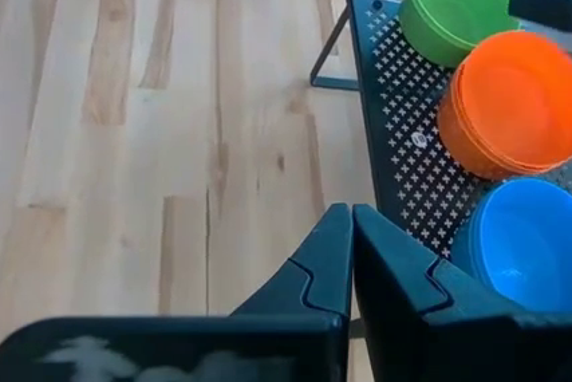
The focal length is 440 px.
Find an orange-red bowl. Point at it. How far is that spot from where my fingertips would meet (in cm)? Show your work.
Where the fingertips would meet: at (360, 229), depth ≈ 10.9 cm
Orange-red bowl: at (520, 102), depth ≈ 41.2 cm
Forward = object depth − fingertip depth = 41.2 − 10.9 = 30.3 cm
Right of the fingertips ≈ 18.2 cm
Down from the fingertips ≈ -6.9 cm
Straight-line distance = √(forward² + right² + down²) = √(30.3² + 18.2² + (-6.9)²) = 36.0 cm
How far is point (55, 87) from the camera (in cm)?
46.3
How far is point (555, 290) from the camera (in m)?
0.353
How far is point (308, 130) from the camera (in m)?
0.541
